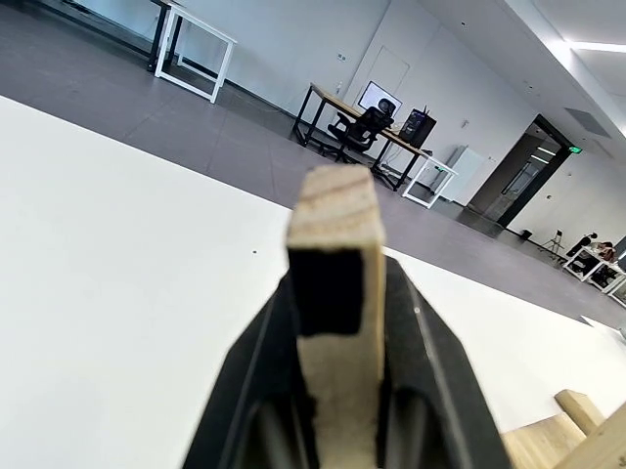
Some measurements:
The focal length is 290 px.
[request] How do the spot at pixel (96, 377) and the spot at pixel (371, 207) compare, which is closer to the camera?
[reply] spot at pixel (371, 207)
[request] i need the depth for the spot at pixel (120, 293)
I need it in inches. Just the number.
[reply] 8.9
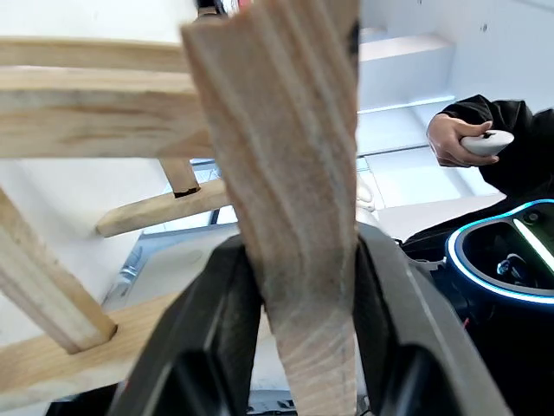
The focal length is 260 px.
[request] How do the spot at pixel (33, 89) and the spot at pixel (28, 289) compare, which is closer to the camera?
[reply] spot at pixel (33, 89)
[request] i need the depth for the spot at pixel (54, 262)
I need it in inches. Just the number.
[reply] 4.9
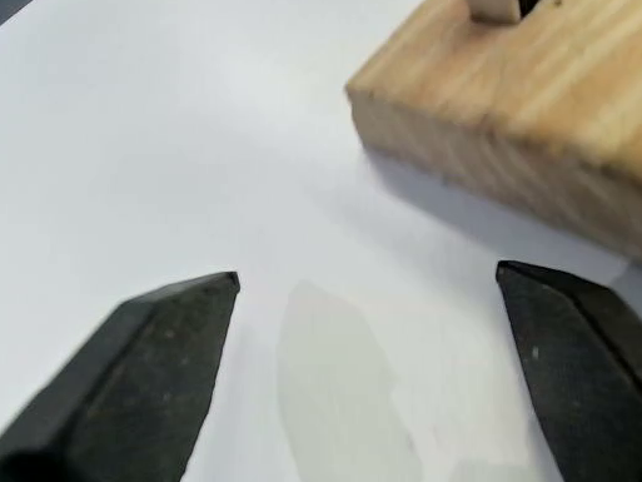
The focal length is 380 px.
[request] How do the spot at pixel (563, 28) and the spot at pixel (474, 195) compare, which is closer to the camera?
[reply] spot at pixel (563, 28)
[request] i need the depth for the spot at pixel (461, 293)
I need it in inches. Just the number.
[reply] 4.0
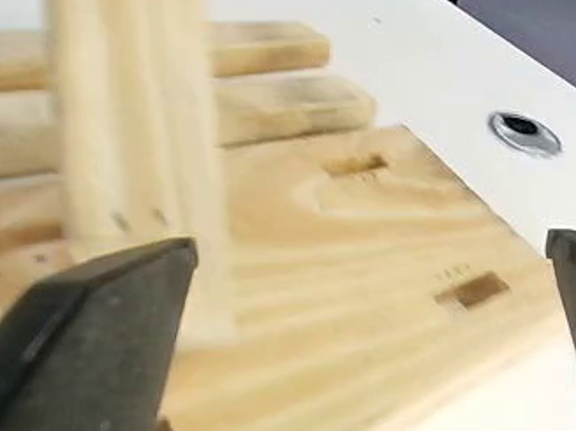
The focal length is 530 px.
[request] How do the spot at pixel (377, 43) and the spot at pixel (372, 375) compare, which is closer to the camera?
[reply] spot at pixel (372, 375)
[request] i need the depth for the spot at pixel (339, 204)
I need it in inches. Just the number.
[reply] 9.5
